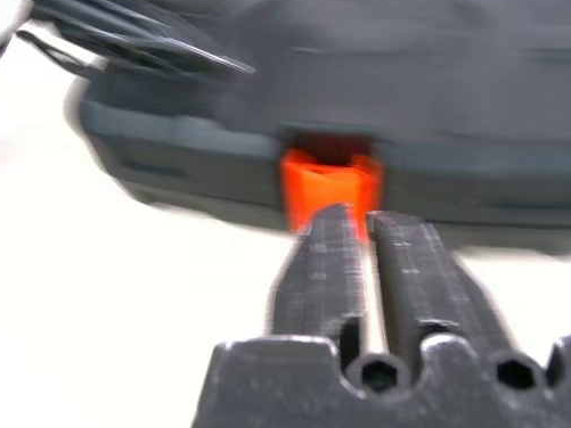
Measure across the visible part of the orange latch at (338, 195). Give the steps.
Real span: about 3.8 cm
Endpoints: (283, 190), (379, 199)
Span in the image = sqrt((379 - 283)^2 + (199 - 190)^2) = 96 px
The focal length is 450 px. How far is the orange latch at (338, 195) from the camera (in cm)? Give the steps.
Depth = focal length * real span / span in the image = 450 * 3.8 / 96 = 17.8 cm
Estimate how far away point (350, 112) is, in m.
0.170
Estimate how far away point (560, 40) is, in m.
0.186
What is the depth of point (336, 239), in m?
0.083
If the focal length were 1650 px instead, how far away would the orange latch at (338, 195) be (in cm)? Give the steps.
Depth = focal length * real span / span in the image = 1650 * 3.8 / 96 = 65.3 cm
